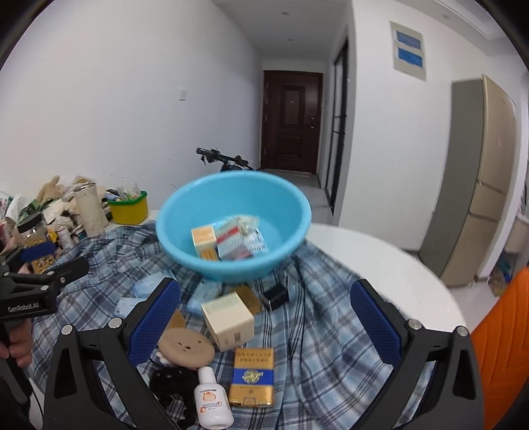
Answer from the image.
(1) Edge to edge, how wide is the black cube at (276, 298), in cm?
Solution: 5.0 cm
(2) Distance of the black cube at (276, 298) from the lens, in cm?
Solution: 32.2 cm
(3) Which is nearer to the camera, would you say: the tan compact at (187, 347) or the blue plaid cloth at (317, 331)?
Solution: The tan compact
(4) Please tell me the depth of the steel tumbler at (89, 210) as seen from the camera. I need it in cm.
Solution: 43.9 cm
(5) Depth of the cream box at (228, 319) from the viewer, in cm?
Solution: 24.8 cm
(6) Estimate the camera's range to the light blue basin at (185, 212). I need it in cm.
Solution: 45.4 cm
